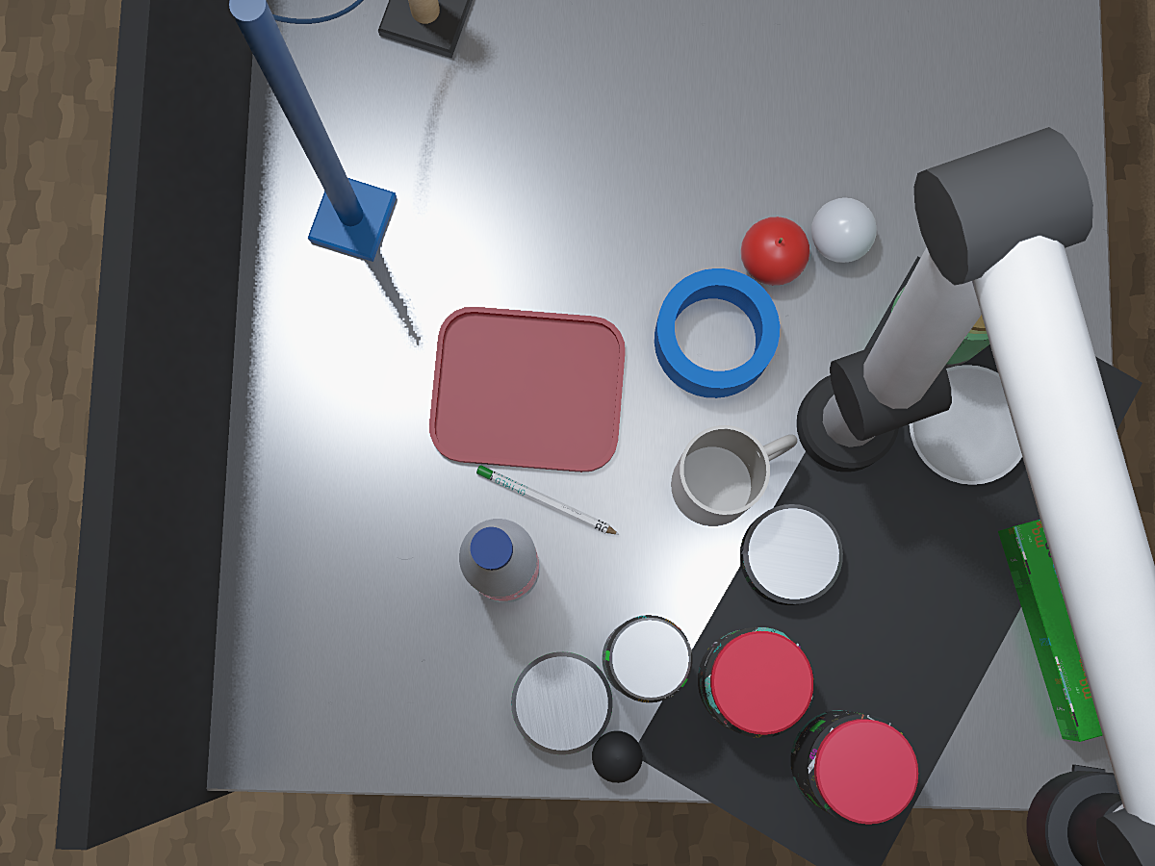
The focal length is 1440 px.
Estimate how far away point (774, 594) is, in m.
1.217
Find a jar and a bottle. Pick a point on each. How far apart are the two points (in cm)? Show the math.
Jar: at (648, 658), depth: about 109.2 cm
Bottle: at (500, 560), depth: about 102.5 cm
Gap across the image: about 13.5 cm
Depth gap = 109.2 - 102.5 = 6.7 cm
Distance = sqrt(gap across the image^2 + depth gap^2) = sqrt(13.5^2 + 6.7^2) = 15.1 cm
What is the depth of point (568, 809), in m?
2.107
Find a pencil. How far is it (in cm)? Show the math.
Pixel: (545, 500)
Edge pixels: (477, 469), (618, 534)
Apparent size = sqrt((618 - 477)^2 + (534 - 469)^2) = 155 px
Physical size: about 13.5 cm
Depth = focal length * physical size / apparent size = 1440 * 13.5 / 155 = 125.4 cm
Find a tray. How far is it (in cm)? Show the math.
Pixel: (527, 389)
Edge pixels: (433, 381), (621, 397)
Apparent size = sqrt((621 - 433)^2 + (397 - 381)^2) = 189 px
Physical size: about 16.7 cm
Depth = focal length * physical size / apparent size = 1440 * 16.7 / 189 = 127.2 cm
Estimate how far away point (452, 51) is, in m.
1.319
